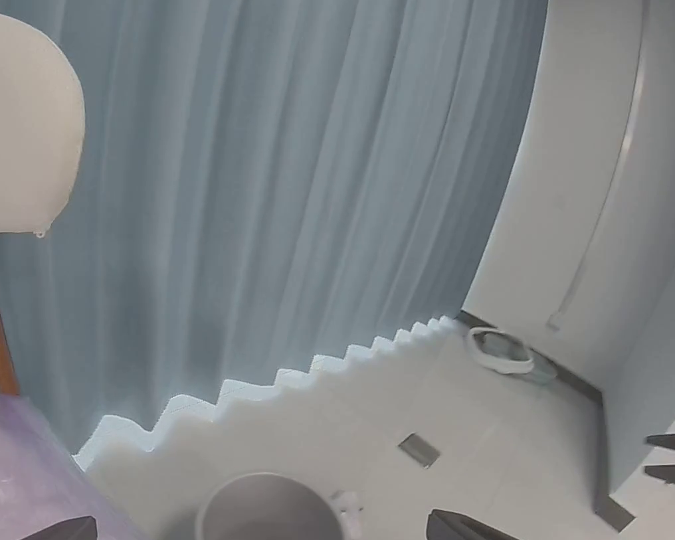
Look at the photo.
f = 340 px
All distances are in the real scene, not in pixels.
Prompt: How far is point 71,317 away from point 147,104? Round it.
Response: Estimated: 41 cm.

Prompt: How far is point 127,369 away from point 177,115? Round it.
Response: Estimated: 55 cm.

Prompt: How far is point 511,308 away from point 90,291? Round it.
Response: Estimated: 229 cm.

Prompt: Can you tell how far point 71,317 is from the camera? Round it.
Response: I'd say 50 cm.

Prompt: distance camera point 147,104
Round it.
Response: 53 cm, roughly.

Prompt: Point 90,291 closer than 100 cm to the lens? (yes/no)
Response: yes

